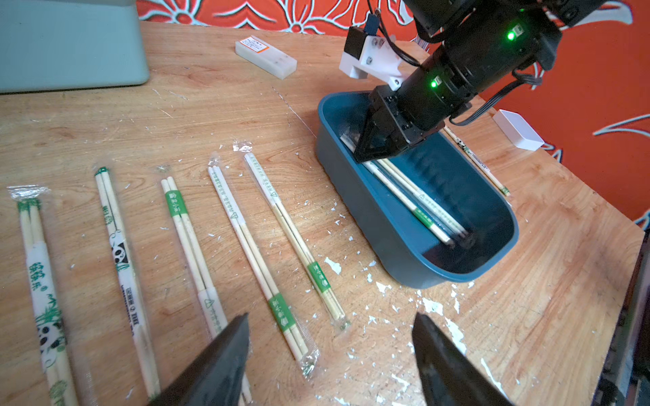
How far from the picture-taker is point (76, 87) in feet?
0.835

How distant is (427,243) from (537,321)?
14.8 centimetres

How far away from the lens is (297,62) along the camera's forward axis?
1.447ft

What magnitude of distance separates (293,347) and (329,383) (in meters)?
0.037

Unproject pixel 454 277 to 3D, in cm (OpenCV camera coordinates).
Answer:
(10.2, 6.1, 18.3)

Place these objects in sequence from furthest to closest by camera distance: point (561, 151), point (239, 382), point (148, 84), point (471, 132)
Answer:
point (561, 151), point (471, 132), point (148, 84), point (239, 382)

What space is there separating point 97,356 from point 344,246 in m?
0.201

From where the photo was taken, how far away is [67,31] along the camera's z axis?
217 millimetres

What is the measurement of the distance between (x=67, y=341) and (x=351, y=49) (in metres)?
0.349

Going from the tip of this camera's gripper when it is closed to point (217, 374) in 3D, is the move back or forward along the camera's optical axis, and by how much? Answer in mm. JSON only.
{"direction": "back", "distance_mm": 23}

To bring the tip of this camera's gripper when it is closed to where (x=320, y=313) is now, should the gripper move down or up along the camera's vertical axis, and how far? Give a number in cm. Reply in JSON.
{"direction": "down", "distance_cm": 4.6}

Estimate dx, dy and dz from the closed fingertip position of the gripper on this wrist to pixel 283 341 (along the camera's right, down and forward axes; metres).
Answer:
(-0.036, 0.058, 0.087)

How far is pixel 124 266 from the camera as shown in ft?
0.572

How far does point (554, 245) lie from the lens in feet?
1.164

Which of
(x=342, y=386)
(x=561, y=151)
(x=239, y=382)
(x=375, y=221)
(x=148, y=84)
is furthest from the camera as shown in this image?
(x=561, y=151)

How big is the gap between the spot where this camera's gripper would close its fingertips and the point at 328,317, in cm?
11.8

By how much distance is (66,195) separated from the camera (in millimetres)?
197

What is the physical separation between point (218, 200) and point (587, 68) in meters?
0.807

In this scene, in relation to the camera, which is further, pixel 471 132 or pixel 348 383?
pixel 471 132

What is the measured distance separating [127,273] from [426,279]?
0.788 ft

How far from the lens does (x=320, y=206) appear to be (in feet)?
0.876

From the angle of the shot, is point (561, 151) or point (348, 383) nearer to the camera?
point (348, 383)

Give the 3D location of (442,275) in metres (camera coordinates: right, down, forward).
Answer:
(0.091, 0.059, 0.181)

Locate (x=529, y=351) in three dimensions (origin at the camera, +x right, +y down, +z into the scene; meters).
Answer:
(0.212, 0.153, 0.239)

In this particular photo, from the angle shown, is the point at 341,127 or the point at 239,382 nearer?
the point at 239,382

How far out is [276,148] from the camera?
0.298m

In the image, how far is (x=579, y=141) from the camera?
55.1 centimetres
